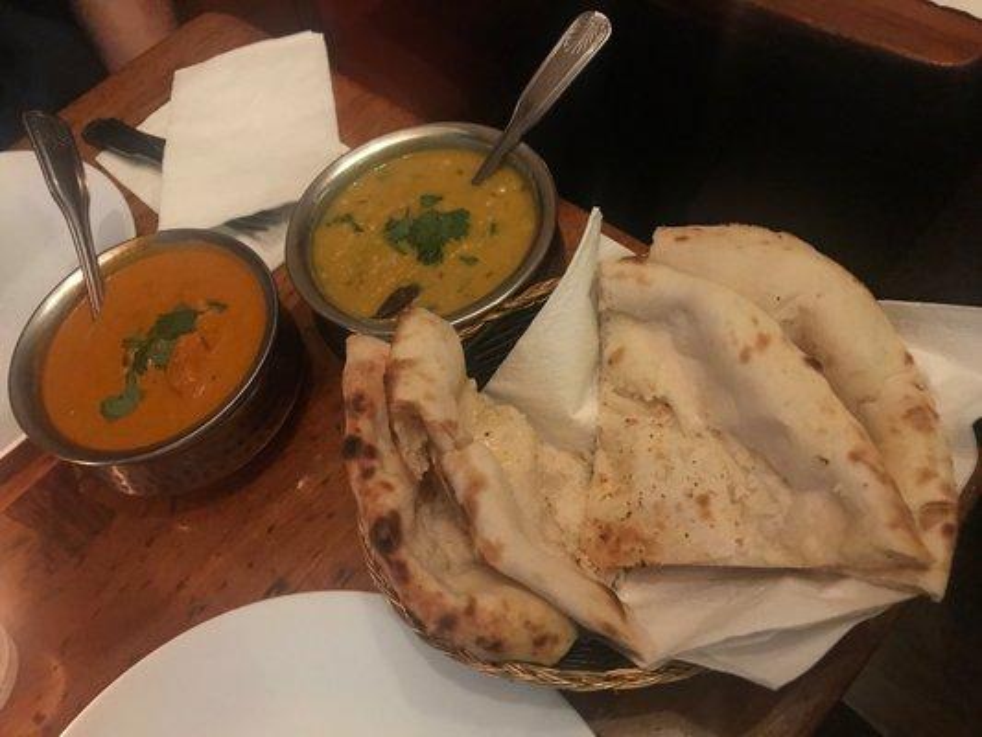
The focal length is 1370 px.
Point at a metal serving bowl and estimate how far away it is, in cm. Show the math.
Location: (198, 441)
Edge pixels: (10, 382), (297, 389)
Size in pixels = √((297 - 10)² + (389 - 382)²) = 287 px
Physical size ≈ 14.2 cm
Distance from the camera = focal length × physical size / size in pixels = 1370 × 14.2 / 287 = 67.8 cm
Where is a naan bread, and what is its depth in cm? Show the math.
Location: (842, 362)
Edge pixels: (732, 225), (957, 527)
Size in pixels = √((957 - 732)² + (527 - 225)²) = 377 px
Physical size ≈ 16.4 cm
Distance from the camera = focal length × physical size / size in pixels = 1370 × 16.4 / 377 = 59.6 cm
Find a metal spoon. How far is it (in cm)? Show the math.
Location: (67, 192)
Edge pixels: (43, 113), (98, 315)
Size in pixels = √((98 - 43)² + (315 - 113)²) = 209 px
Physical size ≈ 11.7 cm
Distance from the camera = focal length × physical size / size in pixels = 1370 × 11.7 / 209 = 76.7 cm
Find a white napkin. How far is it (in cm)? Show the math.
Location: (240, 139)
Edge pixels: (155, 210), (327, 61)
Size in pixels = √((327 - 155)² + (210 - 61)²) = 228 px
Physical size ≈ 14.0 cm
Distance from the camera = focal length × physical size / size in pixels = 1370 × 14.0 / 228 = 84.1 cm
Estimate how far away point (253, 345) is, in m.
0.690
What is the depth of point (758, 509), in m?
0.579
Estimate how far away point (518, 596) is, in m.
0.566
